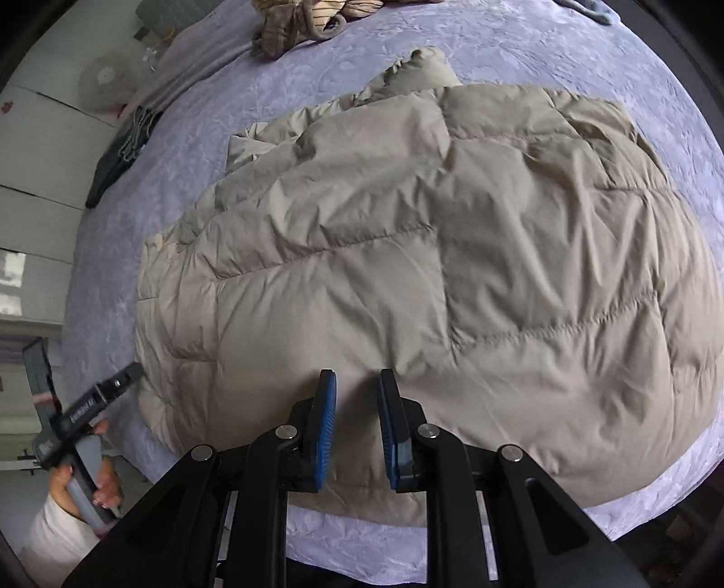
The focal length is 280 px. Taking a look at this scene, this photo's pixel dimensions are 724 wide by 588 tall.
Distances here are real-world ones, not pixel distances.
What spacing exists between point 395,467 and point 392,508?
0.076 metres

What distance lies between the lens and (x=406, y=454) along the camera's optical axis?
66mm

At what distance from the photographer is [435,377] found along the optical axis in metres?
0.109

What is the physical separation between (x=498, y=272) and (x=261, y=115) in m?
0.354

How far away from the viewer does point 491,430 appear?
0.097 metres

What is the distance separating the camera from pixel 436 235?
113 millimetres

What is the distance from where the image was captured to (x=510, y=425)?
0.094 metres

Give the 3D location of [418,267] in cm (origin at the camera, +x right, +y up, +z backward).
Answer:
(2.6, 1.7, -11.5)

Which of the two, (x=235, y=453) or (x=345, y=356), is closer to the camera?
(x=235, y=453)

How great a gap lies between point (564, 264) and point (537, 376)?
1.79 inches

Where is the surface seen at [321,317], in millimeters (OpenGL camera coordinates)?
(-17, -4, -130)

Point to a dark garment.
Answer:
(120, 149)

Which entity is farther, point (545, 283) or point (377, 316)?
point (377, 316)

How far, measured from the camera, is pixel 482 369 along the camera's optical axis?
10.2 cm

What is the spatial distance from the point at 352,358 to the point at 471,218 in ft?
0.259

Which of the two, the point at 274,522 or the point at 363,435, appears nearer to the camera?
the point at 274,522

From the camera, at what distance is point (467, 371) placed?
0.342 ft

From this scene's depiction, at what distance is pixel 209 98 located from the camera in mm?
362
